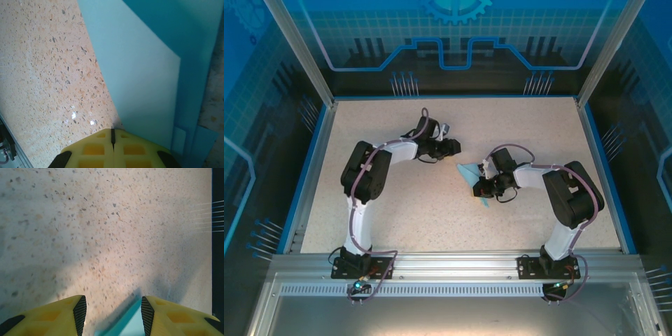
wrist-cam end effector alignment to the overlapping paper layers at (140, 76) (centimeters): right: 1.2 / up: 4.6
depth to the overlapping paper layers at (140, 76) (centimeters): 6.7
